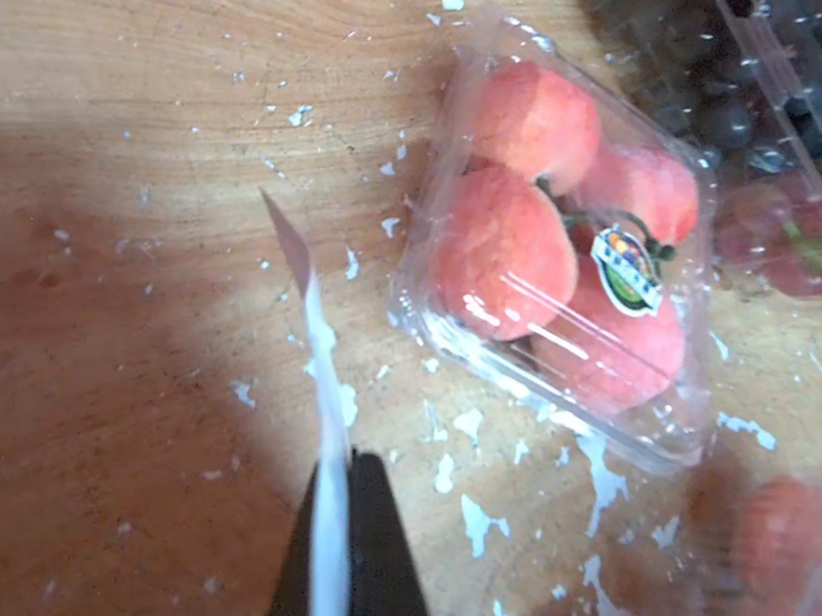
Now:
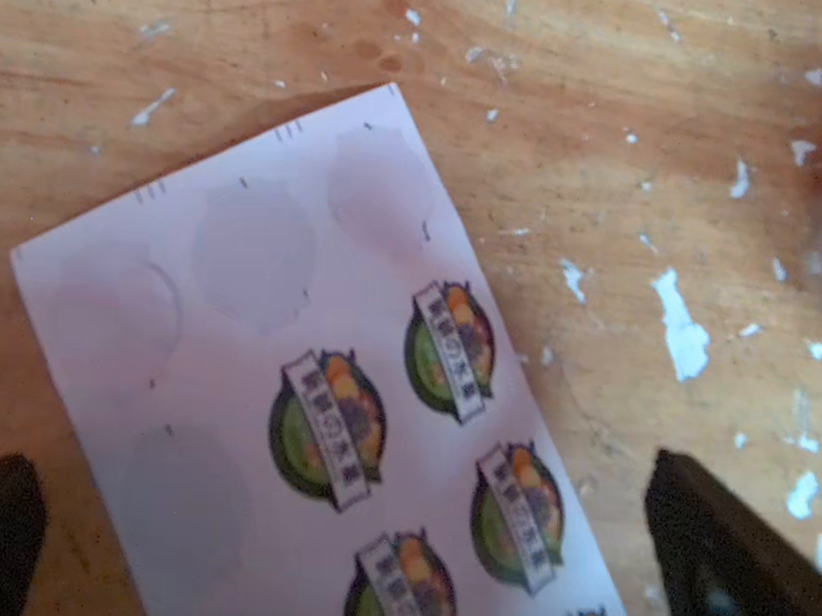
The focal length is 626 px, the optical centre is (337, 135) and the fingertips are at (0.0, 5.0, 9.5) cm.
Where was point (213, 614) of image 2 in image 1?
out of view
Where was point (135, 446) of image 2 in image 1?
out of view
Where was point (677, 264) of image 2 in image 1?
[320, 346]
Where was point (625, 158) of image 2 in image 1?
[263, 281]
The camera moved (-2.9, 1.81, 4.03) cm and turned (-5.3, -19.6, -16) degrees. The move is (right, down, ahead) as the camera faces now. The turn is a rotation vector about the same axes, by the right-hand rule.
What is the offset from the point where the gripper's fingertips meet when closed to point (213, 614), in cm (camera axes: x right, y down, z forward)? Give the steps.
Match in image 1: out of view, so can't triangulate
Estimated depth ≈ 9.9 cm
Right of the camera ≈ -2.0 cm
Down from the camera ≈ 7.2 cm
From the fingertips = (right, down, depth) - fingertips = (-2.0, 7.2, 9.9) - (0.0, 5.0, 9.5) = (-2.0, 2.2, 0.4) cm
Between the fingers? no
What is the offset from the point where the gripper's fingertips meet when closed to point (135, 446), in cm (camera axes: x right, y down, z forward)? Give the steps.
Match in image 1: out of view, so can't triangulate
Estimated depth ≈ 10.1 cm
Right of the camera ≈ -3.3 cm
Down from the camera ≈ 4.7 cm
From the fingertips = (right, down, depth) - fingertips = (-3.3, 4.7, 10.1) - (0.0, 5.0, 9.5) = (-3.3, -0.3, 0.6) cm
Between the fingers? maybe
